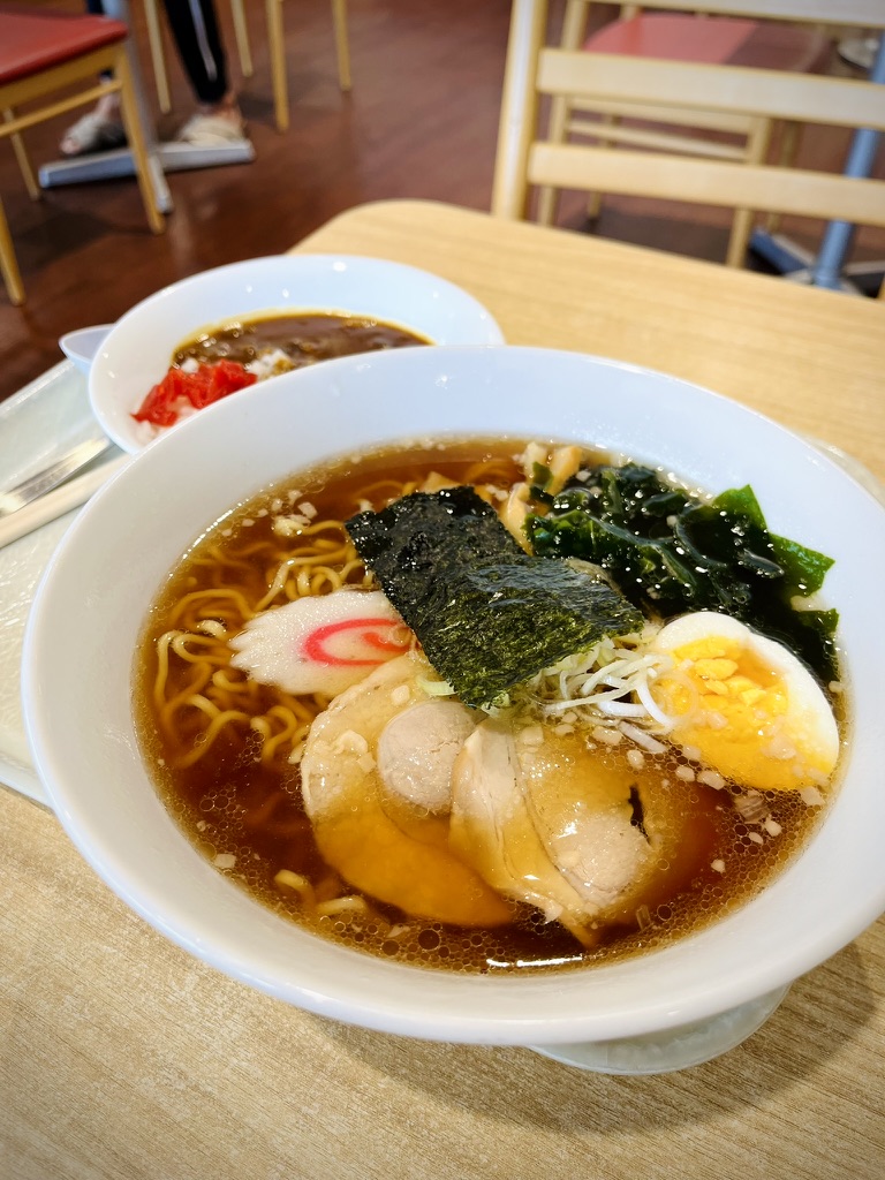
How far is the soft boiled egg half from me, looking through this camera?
It's roughly 11.1 inches from the lens.

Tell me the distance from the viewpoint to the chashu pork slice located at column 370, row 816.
Depth: 10.7 inches.

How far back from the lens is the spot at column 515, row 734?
Looks like 10.7 inches.

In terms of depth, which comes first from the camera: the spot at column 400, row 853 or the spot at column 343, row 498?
The spot at column 400, row 853 is the nearer one.

